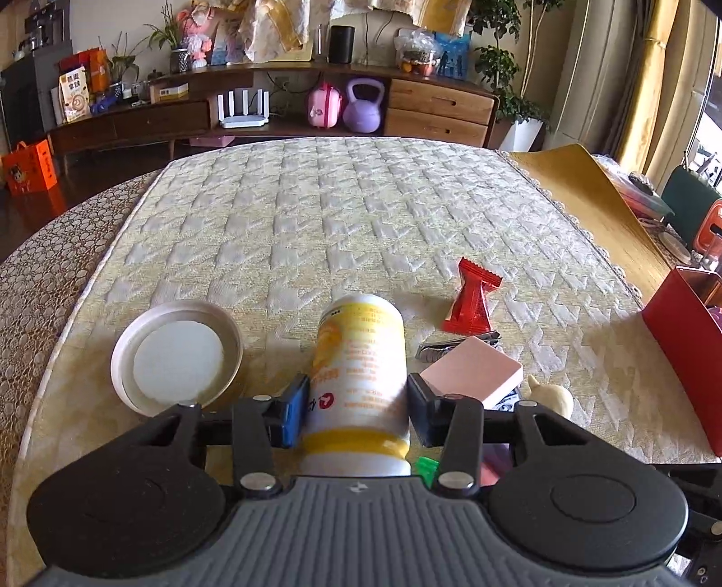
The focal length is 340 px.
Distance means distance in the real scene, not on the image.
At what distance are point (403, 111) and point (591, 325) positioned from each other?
143.1 cm

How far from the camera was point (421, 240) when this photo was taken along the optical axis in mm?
288

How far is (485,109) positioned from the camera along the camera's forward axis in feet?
4.356

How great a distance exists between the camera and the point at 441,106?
1.335 m

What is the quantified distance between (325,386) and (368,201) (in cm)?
23.8

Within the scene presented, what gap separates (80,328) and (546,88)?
202.0cm

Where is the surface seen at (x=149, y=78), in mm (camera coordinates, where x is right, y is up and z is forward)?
(-1116, 1194, 1260)

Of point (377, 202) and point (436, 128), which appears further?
point (436, 128)

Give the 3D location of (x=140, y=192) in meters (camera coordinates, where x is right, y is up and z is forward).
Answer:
(-0.255, 0.127, 0.324)

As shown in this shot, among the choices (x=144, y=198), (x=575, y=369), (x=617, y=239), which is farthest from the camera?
(x=617, y=239)

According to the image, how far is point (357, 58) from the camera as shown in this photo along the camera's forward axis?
145.3 centimetres

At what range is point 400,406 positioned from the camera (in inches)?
4.94

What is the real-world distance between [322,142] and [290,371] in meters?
0.362

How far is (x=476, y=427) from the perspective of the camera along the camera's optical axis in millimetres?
81

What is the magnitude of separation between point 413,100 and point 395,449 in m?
1.563

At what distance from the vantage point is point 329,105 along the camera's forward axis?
1.358m

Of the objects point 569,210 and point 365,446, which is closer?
point 365,446

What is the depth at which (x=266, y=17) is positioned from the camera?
1152 mm

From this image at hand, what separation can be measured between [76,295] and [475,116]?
5.379 ft

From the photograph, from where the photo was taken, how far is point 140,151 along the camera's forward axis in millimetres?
1527

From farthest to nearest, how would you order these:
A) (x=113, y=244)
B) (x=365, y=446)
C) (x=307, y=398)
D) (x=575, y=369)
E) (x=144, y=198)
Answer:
(x=144, y=198), (x=113, y=244), (x=575, y=369), (x=307, y=398), (x=365, y=446)

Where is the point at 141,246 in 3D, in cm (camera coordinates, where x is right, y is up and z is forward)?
(-18.7, 4.7, 24.8)
